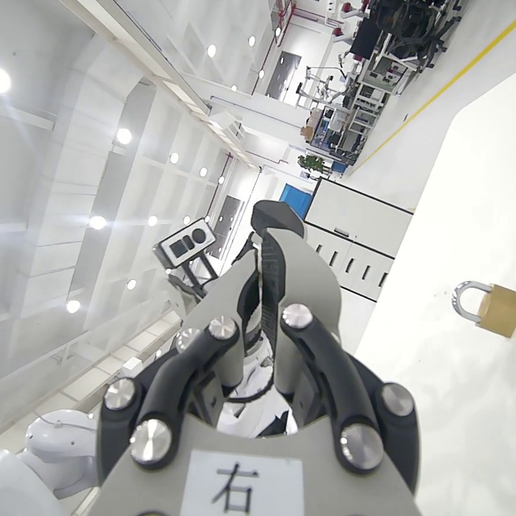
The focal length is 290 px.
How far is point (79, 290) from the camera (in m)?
4.16
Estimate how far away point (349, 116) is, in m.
5.46
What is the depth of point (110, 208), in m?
4.10
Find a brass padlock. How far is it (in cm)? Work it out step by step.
Location: (500, 310)
Edges: (478, 326), (494, 284)
Span in pixels = √((494 − 478)² + (326 − 284)²) = 45 px
Real span ≈ 4.2 cm
Depth = focal length × real span / span in pixels = 290 × 4.2 / 45 = 27.1 cm
